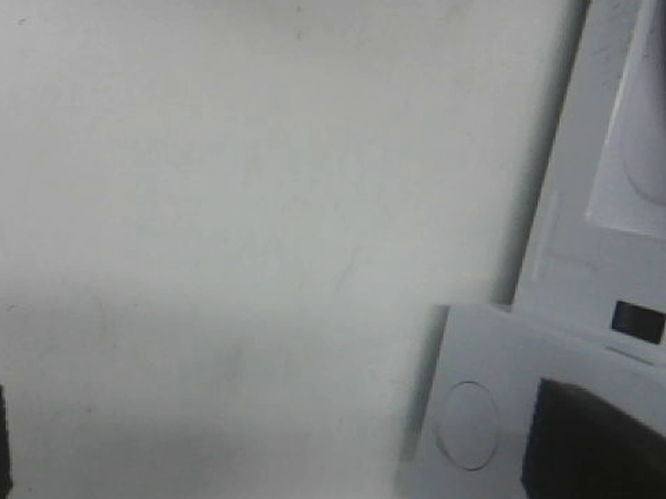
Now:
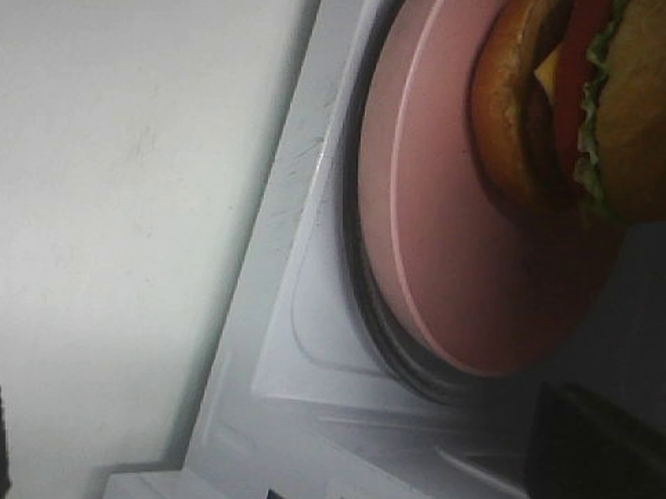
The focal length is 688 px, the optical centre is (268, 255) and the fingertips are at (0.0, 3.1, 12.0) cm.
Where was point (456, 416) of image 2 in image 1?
out of view
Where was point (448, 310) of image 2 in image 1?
out of view
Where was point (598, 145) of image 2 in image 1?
out of view
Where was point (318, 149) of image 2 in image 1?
out of view
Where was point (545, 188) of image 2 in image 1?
out of view
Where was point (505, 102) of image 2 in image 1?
out of view
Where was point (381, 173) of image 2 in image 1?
out of view
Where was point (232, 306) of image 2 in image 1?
[552, 154]
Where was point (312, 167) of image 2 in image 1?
out of view
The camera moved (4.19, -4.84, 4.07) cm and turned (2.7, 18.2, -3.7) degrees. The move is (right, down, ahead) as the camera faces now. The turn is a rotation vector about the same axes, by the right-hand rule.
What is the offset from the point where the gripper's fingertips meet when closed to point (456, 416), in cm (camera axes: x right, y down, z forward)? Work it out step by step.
Match in image 1: out of view, so can't triangulate
Estimated depth: about 35.9 cm
Right of the camera = (x - centre x) * depth / focal length = (456 - 268) * 35.9 / 688 = 9.8 cm
Down from the camera = (y - centre y) * depth / focal length = (416 - 255) * 35.9 / 688 = 8.4 cm
From the fingertips = (right, down, depth) - fingertips = (9.8, 8.4, 35.9) - (0.0, 3.1, 12.0) = (9.8, 5.3, 23.9) cm
Would the fingertips close on that exact spot? no
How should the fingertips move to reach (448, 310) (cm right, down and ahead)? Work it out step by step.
Match in image 1: out of view, so can't triangulate
Estimated depth: about 31.6 cm
Right of the camera = (x - centre x) * depth / focal length = (448 - 268) * 31.6 / 688 = 8.3 cm
Down from the camera = (y - centre y) * depth / focal length = (310 - 255) * 31.6 / 688 = 2.5 cm
From the fingertips = (right, down, depth) - fingertips = (8.3, 2.5, 31.6) - (0.0, 3.1, 12.0) = (8.3, -0.6, 19.6) cm
Would the fingertips close on that exact spot? no
